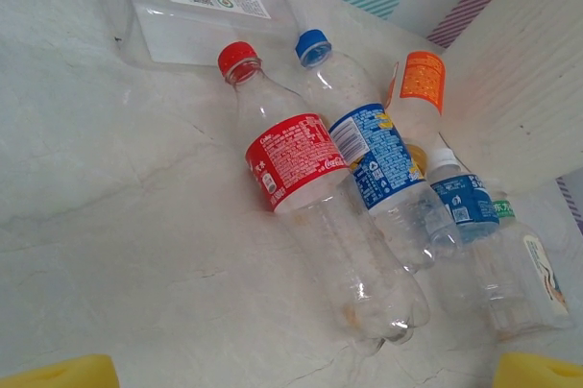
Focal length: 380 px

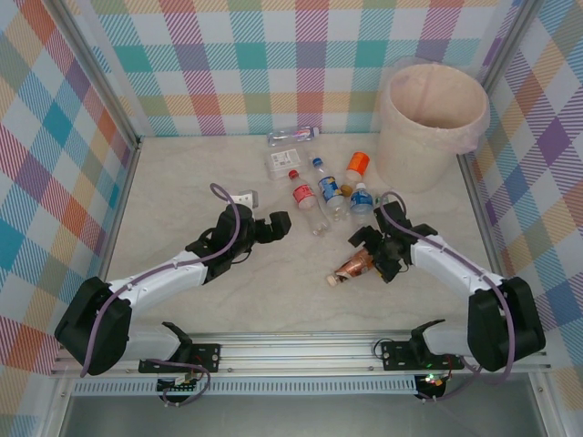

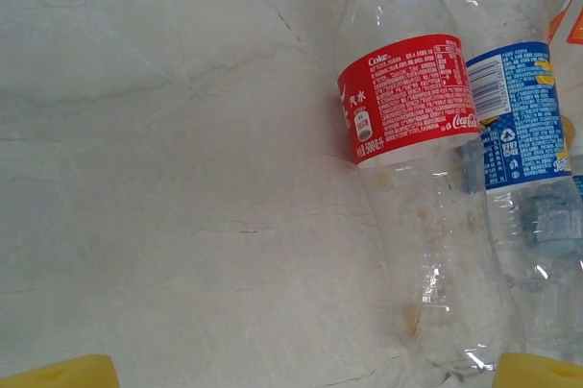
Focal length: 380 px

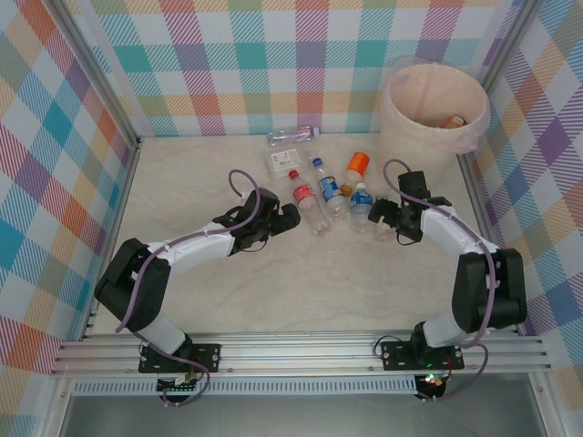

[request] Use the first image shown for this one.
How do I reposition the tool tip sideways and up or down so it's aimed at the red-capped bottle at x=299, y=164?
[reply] 0.2 cm left / 0.4 cm up
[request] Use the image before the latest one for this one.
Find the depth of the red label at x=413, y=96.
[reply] roughly 16.4 cm
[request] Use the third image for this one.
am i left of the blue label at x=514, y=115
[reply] yes
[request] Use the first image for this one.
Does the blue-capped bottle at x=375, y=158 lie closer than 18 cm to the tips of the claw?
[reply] no
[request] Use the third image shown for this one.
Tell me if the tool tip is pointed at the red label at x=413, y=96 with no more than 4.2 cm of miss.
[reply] no
